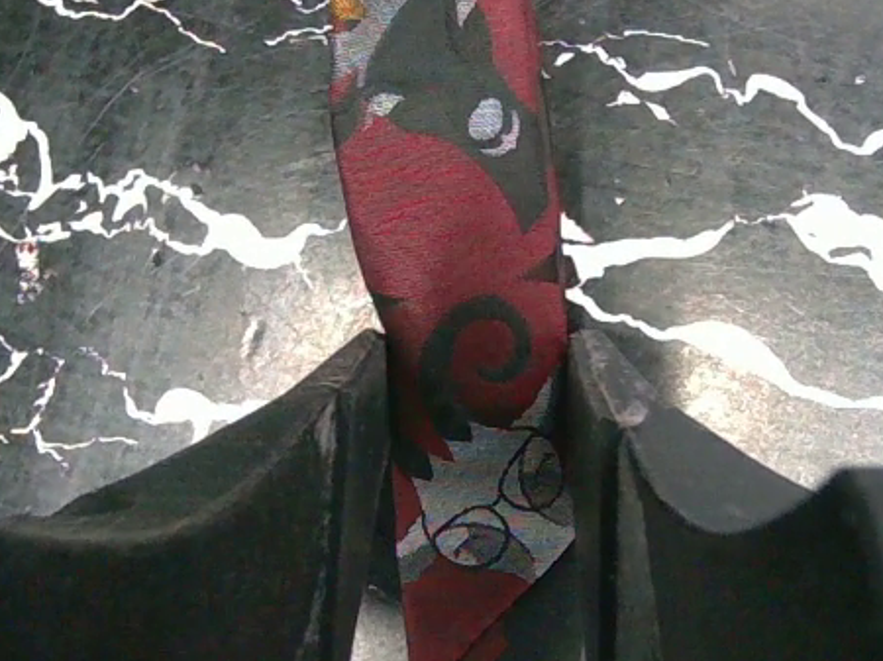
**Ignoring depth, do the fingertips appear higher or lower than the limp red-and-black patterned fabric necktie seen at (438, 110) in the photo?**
Lower.

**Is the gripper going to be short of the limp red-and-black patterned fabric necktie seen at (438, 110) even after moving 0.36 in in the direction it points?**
Yes.

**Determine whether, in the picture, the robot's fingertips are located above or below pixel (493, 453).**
Above.

